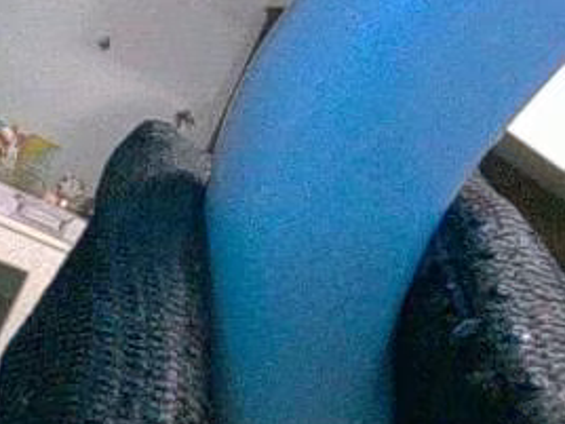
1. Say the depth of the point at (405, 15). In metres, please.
Close to 0.068 metres.
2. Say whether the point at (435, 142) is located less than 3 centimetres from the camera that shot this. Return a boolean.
false
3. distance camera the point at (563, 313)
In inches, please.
Close to 2.7 inches.
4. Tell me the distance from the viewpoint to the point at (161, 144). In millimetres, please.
Close to 91 millimetres.
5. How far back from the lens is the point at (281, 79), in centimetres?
It's 7.4 centimetres away.
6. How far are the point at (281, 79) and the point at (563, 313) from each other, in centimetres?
approx 2.9 centimetres
